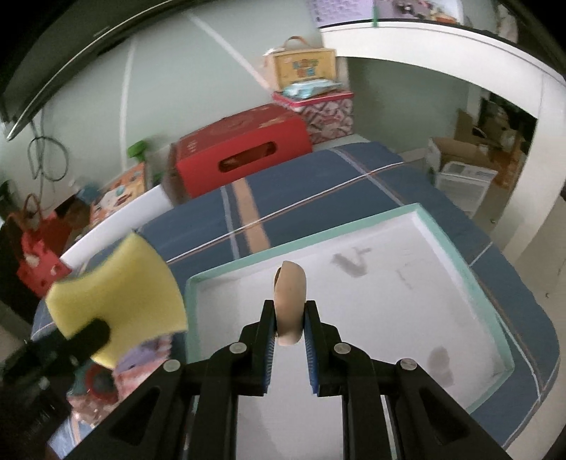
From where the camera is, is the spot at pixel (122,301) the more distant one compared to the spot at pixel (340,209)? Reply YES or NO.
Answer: NO
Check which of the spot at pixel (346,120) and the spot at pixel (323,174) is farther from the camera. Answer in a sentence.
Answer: Out of the spot at pixel (346,120) and the spot at pixel (323,174), the one further from the camera is the spot at pixel (346,120).
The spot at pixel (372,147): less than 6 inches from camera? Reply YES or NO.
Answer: NO
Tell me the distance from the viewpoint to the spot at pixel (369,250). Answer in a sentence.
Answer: The spot at pixel (369,250) lies at roughly 9.4 inches from the camera.
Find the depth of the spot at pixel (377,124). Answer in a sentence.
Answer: The camera depth at the spot at pixel (377,124) is 32.5 inches.
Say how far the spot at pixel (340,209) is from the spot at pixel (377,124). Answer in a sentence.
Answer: The distance from the spot at pixel (340,209) to the spot at pixel (377,124) is 32.5 inches.
